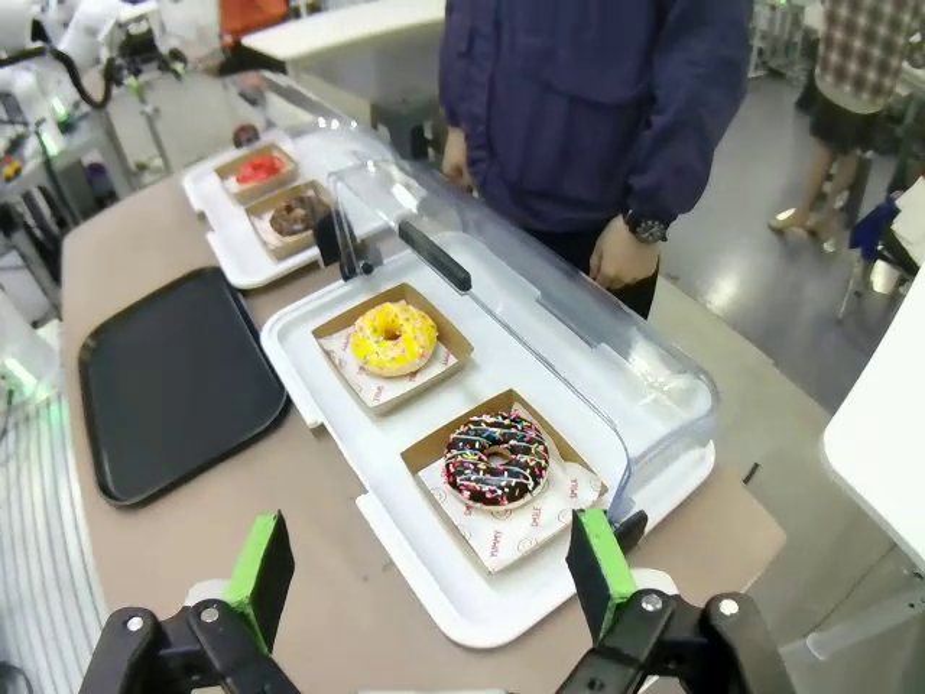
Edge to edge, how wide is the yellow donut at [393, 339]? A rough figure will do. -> Around 9 centimetres across.
